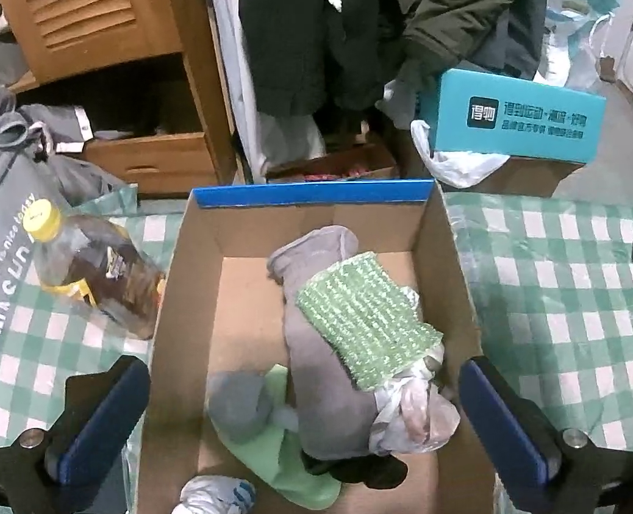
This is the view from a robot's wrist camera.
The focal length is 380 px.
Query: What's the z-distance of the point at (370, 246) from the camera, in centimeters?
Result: 39.7 cm, roughly.
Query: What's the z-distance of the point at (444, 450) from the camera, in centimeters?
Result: 27.7 cm, roughly.
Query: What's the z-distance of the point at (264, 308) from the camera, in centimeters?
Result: 38.0 cm, roughly.
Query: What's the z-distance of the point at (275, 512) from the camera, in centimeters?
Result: 26.8 cm, roughly.
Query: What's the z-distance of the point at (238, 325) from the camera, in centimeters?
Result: 37.0 cm, roughly.
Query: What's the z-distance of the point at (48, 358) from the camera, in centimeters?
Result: 34.9 cm, roughly.
